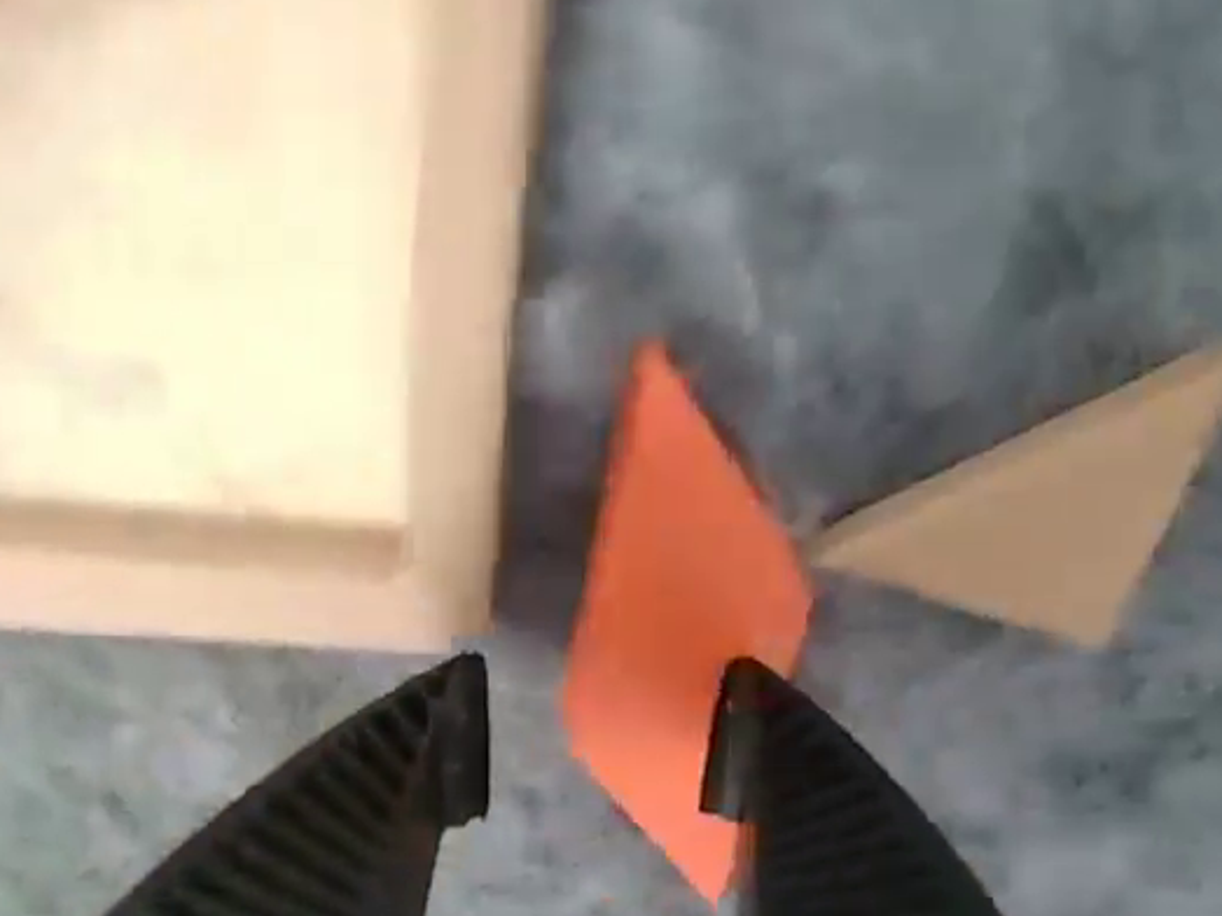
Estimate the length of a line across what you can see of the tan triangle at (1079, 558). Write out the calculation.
Real size ≈ 2.5 cm
Edge pixels: (1020, 434), (1114, 630)
Apparent size = √((1114 - 1020)² + (630 - 434)²) = 217 px
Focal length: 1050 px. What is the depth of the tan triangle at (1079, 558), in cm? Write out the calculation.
Distance = focal length · real size / apparent size = 1050 · 2.5 / 217 = 12.1 cm
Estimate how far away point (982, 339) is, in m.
0.113
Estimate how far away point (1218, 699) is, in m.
0.133
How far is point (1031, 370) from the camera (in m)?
0.114
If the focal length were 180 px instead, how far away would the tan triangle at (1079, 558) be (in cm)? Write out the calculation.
Distance = focal length · real size / apparent size = 180 · 2.5 / 217 = 2.1 cm
